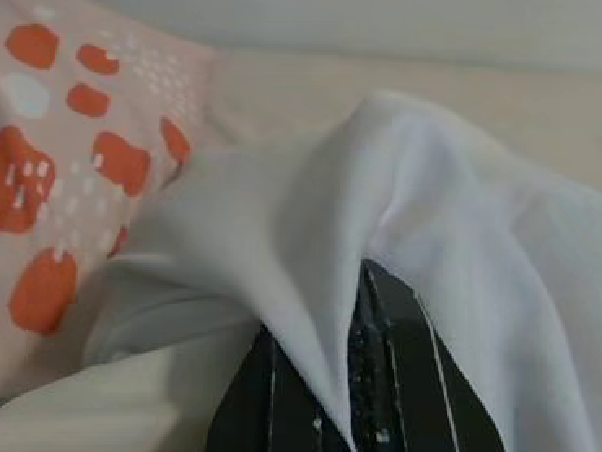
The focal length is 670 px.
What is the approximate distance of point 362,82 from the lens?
91.5cm

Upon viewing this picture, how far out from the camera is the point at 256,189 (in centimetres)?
12.1

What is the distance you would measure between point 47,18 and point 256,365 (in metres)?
0.608

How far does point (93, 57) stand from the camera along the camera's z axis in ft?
1.965

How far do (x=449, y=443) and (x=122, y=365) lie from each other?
5.6cm

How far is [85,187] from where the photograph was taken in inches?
18.88

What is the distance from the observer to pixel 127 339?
11.8 cm

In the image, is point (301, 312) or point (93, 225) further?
point (93, 225)

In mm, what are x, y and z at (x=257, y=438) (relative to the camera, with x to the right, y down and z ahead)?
(-5, 24, 76)

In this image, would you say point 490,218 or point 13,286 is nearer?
point 490,218

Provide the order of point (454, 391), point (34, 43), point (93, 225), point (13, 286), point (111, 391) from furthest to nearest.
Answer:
point (34, 43)
point (93, 225)
point (13, 286)
point (111, 391)
point (454, 391)

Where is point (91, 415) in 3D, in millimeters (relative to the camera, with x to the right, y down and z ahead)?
(-32, 29, 100)

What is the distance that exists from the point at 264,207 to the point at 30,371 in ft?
1.065

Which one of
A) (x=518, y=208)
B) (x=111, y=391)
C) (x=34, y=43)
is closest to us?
(x=111, y=391)

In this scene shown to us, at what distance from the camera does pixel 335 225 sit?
0.104 m

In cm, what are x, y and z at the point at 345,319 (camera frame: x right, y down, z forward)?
(0.6, 1.2, 8.8)

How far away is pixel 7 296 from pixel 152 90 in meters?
0.291

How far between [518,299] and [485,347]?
1.1 centimetres

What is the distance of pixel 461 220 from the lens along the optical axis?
0.383 ft

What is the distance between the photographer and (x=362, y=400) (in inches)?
3.15

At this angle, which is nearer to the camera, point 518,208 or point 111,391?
point 111,391

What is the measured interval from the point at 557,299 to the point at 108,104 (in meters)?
0.506

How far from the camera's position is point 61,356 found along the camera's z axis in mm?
404
